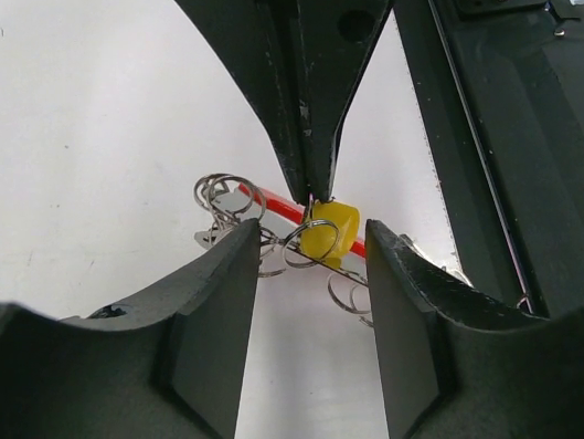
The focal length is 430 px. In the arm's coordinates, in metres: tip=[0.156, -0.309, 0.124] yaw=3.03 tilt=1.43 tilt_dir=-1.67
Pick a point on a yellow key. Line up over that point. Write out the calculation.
Yellow key: pixel (319, 244)
Where the gripper would land: (312, 239)
Offset right in the picture ≈ 0.002 m
Offset up in the picture ≈ -0.001 m
Picture right, in the arm's axes = (cos(yaw), sin(yaw)) = (cos(3.03), sin(3.03)) = (-0.994, 0.111)
Picture up, in the arm's axes = (-sin(yaw), cos(yaw)) = (-0.111, -0.994)
Move = offset right * picture right + offset up * picture up = 0.002 * (-0.994, 0.111) + (-0.001) * (-0.111, -0.994) = (-0.002, 0.001) m
Goal = tip + move = (0.156, -0.309) + (-0.002, 0.001) = (0.154, -0.308) m
Length of the move = sqrt((-0.002)^2 + 0.001^2) = 0.002 m
Already lined up (within 0.02 m)? 0.002 < 0.02, so yes
